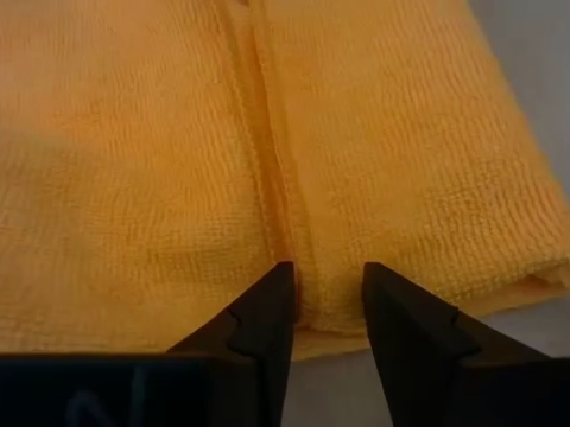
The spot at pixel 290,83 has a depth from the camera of 14 cm.
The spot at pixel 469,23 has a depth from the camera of 13 cm.
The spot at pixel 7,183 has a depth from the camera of 13 cm.
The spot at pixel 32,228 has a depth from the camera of 12 cm.
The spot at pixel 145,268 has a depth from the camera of 12 cm.
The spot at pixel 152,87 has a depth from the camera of 15 cm.
